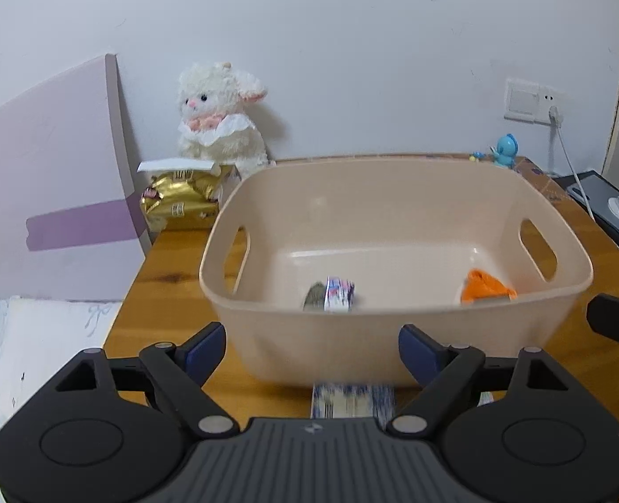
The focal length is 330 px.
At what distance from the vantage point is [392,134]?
61.7 centimetres

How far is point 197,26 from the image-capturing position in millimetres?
473

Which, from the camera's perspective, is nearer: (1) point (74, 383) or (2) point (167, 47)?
(1) point (74, 383)

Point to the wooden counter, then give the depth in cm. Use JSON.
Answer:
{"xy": [167, 297], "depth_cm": 36.8}

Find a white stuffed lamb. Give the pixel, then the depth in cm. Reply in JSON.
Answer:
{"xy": [220, 120], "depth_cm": 48.6}

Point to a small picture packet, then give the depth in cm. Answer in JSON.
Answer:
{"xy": [337, 295], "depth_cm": 27.7}

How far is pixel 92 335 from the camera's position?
62.4 centimetres

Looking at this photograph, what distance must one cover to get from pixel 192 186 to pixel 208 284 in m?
0.29

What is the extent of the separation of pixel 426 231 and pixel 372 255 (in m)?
0.07

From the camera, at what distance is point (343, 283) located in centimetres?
28.1

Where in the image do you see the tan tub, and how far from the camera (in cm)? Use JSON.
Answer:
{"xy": [357, 347], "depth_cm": 20.6}

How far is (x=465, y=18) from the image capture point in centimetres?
45.7

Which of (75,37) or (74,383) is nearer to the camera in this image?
(74,383)

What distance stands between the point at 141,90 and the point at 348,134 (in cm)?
42.8

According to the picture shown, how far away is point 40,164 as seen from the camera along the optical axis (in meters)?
0.53

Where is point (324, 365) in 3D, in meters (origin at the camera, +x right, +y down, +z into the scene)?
(0.011, 0.081, 0.227)

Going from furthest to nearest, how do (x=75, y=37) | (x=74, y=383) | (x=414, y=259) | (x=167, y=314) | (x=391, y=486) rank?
1. (x=75, y=37)
2. (x=414, y=259)
3. (x=167, y=314)
4. (x=74, y=383)
5. (x=391, y=486)

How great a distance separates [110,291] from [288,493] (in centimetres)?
81.0

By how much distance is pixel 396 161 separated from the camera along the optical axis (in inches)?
13.19

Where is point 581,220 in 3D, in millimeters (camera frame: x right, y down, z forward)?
(463, -52, 421)

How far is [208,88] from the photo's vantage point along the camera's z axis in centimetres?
46.0

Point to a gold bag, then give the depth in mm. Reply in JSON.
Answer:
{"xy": [178, 199], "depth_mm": 454}
